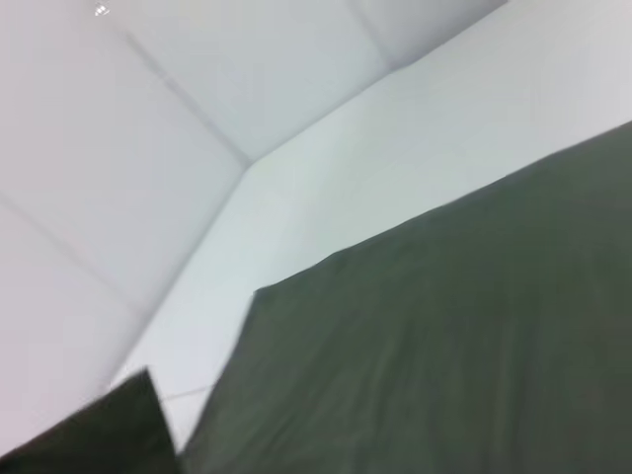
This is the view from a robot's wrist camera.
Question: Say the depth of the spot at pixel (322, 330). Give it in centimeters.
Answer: 59.2 cm

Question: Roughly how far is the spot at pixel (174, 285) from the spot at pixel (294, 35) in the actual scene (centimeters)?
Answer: 48.2 cm

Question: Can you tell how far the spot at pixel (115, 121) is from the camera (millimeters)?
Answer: 1080 mm

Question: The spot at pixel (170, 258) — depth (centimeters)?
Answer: 109.1 cm

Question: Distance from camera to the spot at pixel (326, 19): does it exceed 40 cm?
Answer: Yes

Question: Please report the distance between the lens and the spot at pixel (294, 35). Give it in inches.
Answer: 39.3 in

